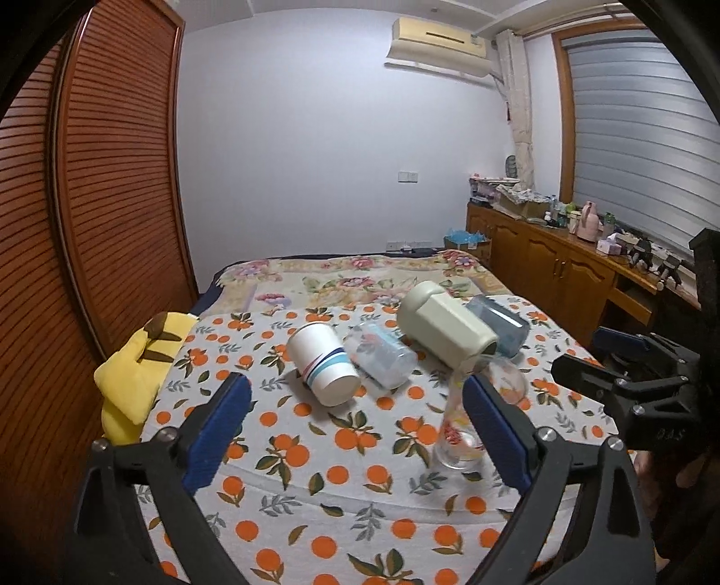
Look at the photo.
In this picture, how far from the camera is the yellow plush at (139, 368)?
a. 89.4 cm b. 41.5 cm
b

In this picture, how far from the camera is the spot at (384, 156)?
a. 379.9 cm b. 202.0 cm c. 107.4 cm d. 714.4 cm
b

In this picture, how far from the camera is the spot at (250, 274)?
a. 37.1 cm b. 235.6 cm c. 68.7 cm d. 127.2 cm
d

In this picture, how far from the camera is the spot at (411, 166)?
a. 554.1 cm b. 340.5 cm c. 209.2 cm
c

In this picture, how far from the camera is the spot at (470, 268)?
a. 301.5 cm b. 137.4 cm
b

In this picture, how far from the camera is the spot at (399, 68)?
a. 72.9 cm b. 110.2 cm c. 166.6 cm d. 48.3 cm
c

